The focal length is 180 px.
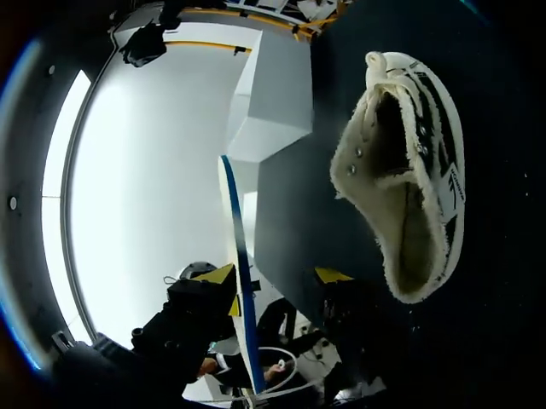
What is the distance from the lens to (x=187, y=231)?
1316 mm

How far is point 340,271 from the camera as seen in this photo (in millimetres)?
256

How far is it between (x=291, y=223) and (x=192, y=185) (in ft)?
3.843

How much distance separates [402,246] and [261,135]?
0.366 metres

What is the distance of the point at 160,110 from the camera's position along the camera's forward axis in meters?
1.229

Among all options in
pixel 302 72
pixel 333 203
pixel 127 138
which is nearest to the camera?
pixel 333 203

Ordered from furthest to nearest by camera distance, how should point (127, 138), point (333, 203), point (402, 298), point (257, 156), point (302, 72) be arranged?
point (127, 138), point (257, 156), point (302, 72), point (333, 203), point (402, 298)

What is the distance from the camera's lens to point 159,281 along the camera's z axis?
1184 millimetres

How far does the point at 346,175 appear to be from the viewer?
0.142m

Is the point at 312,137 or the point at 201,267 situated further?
the point at 312,137

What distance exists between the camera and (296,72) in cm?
34.0

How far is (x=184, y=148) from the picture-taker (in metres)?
1.322

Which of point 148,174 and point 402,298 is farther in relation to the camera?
point 148,174

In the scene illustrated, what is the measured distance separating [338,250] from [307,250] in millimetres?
93

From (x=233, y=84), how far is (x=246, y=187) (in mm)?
1039

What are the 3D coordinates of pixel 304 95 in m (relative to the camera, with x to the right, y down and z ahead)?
(0.070, -0.241, 0.348)

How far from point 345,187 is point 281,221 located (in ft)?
1.131

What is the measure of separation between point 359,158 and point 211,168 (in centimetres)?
141.7

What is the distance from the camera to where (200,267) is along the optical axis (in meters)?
0.296

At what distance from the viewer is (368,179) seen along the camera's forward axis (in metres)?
0.142

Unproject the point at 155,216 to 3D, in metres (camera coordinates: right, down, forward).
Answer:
(-0.948, 0.107, 1.222)

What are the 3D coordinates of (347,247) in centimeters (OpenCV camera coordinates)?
(11.0, 6.7, 24.8)

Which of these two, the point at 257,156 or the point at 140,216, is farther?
the point at 140,216
